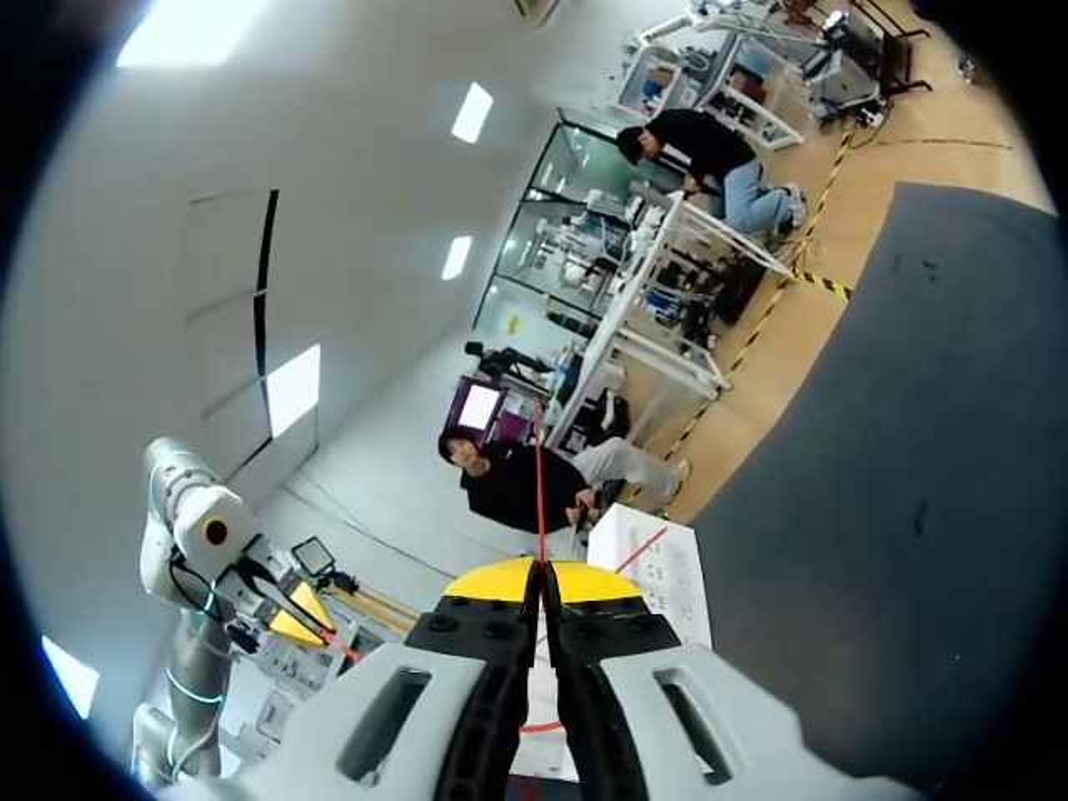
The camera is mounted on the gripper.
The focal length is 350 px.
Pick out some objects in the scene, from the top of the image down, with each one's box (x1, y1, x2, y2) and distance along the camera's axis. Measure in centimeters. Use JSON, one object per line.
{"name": "white metal workbench", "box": [544, 197, 793, 447], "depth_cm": 170.5}
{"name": "computer monitor", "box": [446, 375, 506, 434], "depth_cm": 256.7}
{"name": "white box", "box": [587, 504, 713, 647], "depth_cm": 29.1}

